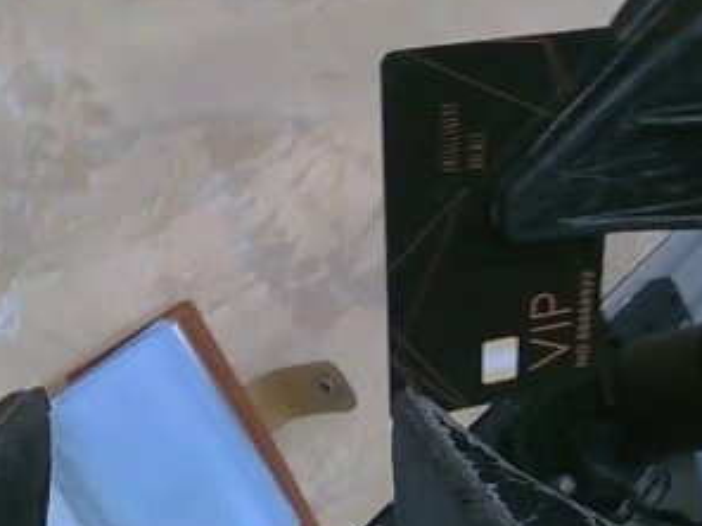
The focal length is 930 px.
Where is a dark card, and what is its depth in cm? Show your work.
Location: (494, 311)
Opposite edges: (492, 41), (492, 399)
Size in the image = 399 - 41 = 358 px
True size ~ 8.2 cm
Distance from the camera = focal length * true size / size in the image = 930 * 8.2 / 358 = 21.3 cm
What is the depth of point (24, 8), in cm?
34.0
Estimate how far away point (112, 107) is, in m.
0.353
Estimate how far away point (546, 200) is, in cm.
19.4
